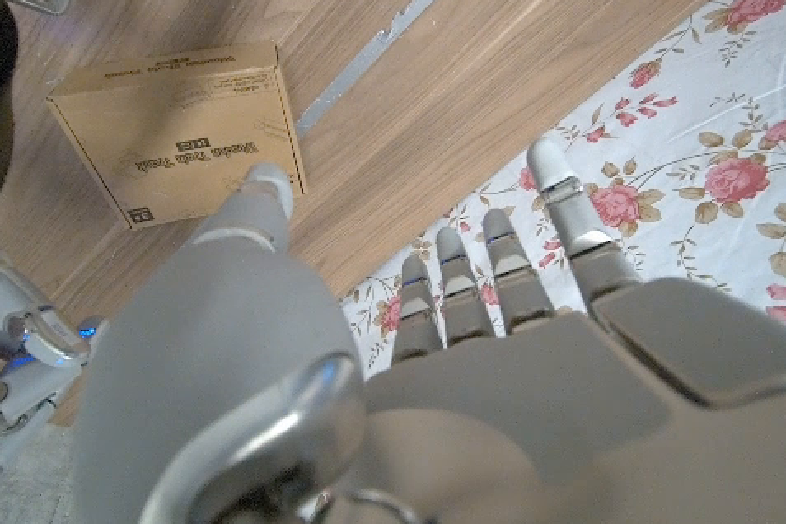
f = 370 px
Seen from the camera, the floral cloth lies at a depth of 37 cm.
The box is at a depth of 35 cm.
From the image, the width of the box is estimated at 20 cm.
